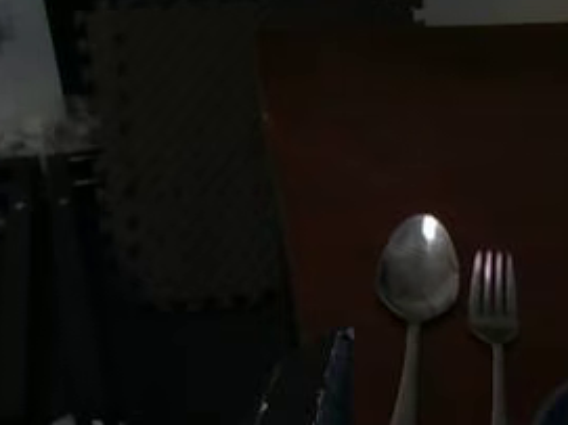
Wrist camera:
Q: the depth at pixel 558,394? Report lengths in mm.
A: 308 millimeters
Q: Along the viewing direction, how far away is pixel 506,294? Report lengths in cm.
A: 41.6 centimeters
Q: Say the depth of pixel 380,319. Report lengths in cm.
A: 42.3 centimeters
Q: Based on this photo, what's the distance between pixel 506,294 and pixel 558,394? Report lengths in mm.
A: 111 millimeters
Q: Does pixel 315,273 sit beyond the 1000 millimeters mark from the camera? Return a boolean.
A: false
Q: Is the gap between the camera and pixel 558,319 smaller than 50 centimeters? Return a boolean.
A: true
